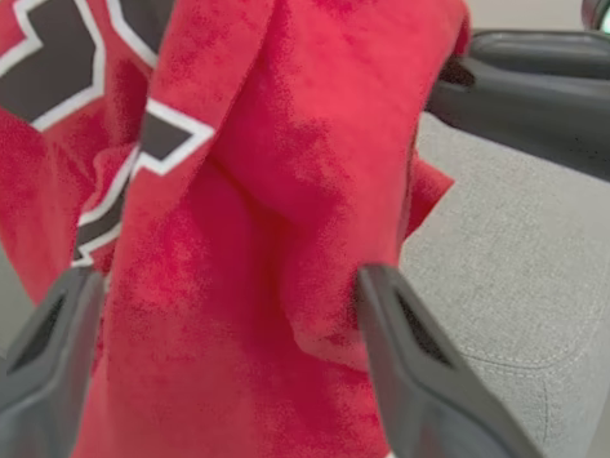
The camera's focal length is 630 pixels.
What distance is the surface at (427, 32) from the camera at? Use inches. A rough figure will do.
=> Around 5 in
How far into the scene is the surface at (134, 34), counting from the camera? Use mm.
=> Around 124 mm
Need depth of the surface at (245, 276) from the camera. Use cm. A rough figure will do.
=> Around 12 cm
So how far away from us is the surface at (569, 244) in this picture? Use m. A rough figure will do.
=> Around 0.46 m
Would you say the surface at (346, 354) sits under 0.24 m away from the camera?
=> Yes
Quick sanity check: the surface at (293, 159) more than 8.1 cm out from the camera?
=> Yes
